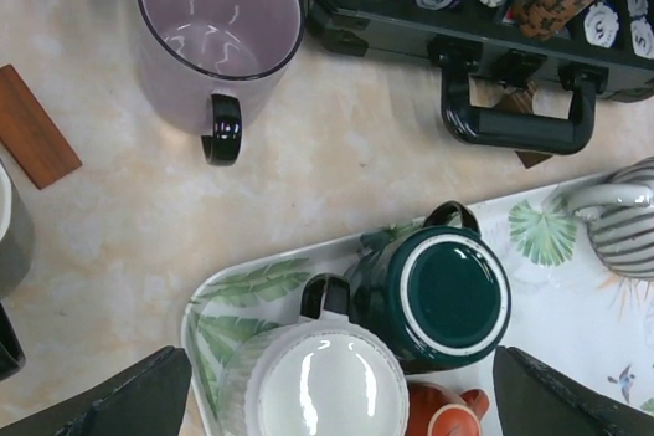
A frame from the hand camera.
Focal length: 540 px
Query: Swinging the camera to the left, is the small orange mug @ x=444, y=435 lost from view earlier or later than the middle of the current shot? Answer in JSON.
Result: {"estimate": "earlier"}
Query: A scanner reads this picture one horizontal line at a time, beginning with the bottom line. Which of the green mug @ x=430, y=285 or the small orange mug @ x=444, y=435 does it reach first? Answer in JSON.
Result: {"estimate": "the small orange mug"}
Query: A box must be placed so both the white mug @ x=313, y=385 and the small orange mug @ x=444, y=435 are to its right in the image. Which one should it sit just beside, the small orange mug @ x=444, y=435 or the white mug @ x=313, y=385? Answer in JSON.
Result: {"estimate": "the white mug"}
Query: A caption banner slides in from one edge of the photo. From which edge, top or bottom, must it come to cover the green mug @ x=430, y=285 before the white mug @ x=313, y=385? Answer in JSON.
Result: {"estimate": "top"}
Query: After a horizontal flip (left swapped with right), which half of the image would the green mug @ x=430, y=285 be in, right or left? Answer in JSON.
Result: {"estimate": "left"}
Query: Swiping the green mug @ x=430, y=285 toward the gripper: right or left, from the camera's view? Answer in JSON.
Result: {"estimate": "left"}
